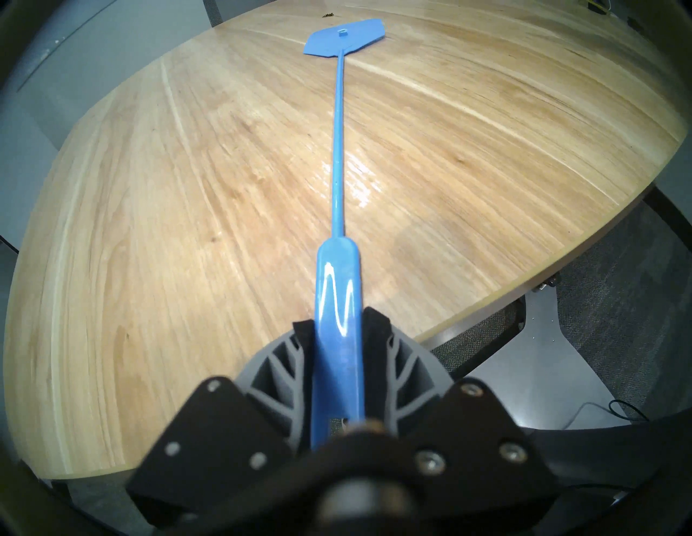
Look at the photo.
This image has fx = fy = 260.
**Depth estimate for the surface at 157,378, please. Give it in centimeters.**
12.2

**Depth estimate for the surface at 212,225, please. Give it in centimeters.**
16.9

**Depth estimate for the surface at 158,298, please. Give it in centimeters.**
14.8

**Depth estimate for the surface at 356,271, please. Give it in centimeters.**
12.6

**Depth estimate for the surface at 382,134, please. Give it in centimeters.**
18.2

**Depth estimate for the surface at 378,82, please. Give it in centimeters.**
22.3

